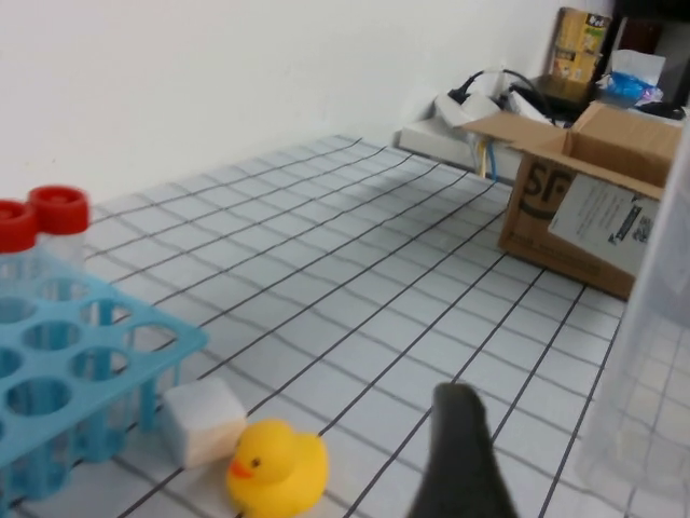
**Question:** Can you tell how far point column 237, row 459 is from the camera? Reply in plain English.
**Answer:** Close to 29.1 cm.

**Question:** Does the white cube near column 203, row 420 sit beyond the 40 cm mark from the camera? (yes/no)
**Answer:** No.

**Question:** What's the distance between the cardboard box near column 588, row 190 and the white cube near column 203, row 420? Reply in plain English.
**Answer:** It comes to 41.0 cm.

